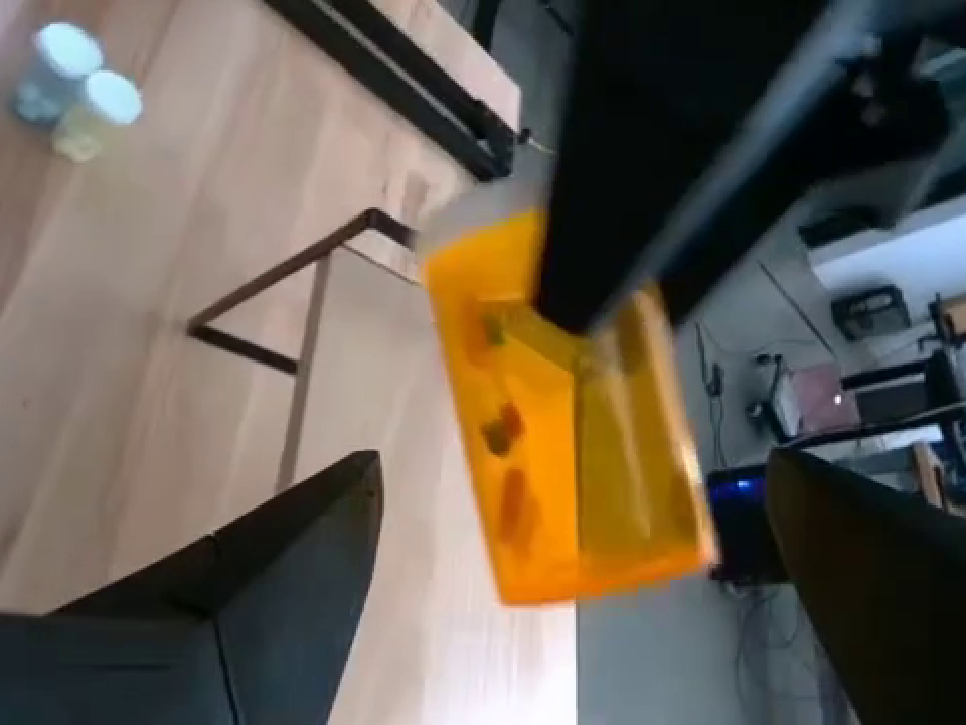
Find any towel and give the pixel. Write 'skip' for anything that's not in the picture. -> skip
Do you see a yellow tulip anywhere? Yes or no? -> no
How far away along the pointing direction is the bottle near [570, 433] from the gripper fingertips? Write 'skip' for anything that's not in the picture. -> ~0.009 m
